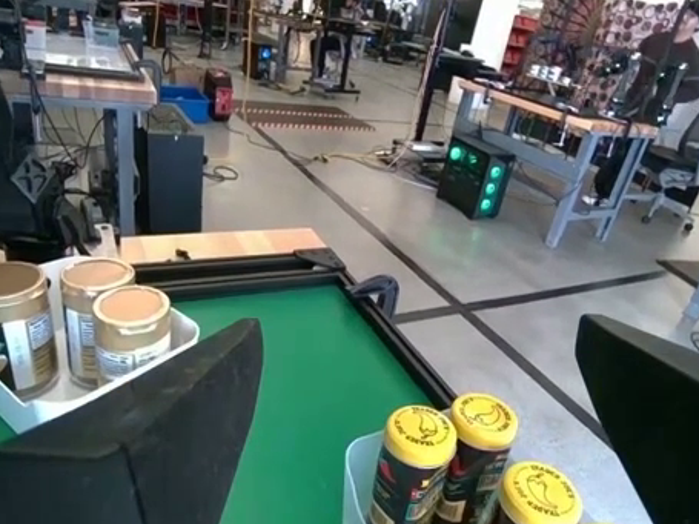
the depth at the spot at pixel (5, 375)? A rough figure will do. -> 44 cm
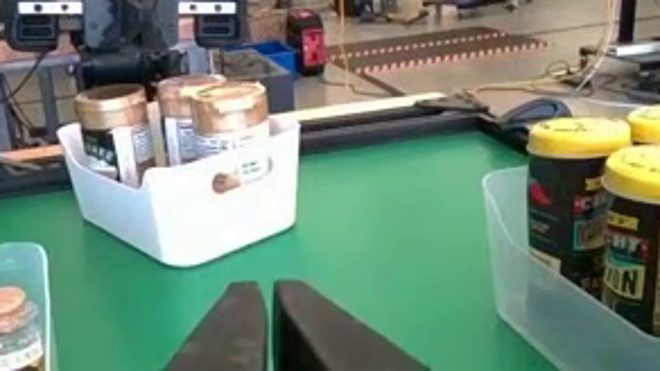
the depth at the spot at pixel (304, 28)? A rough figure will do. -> 512 cm
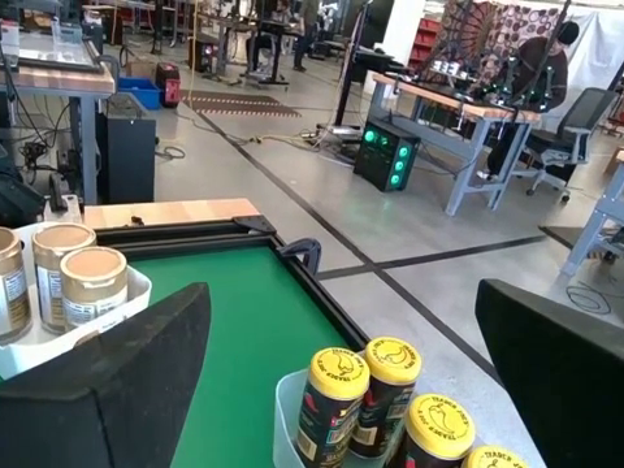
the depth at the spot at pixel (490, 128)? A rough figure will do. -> 344 cm
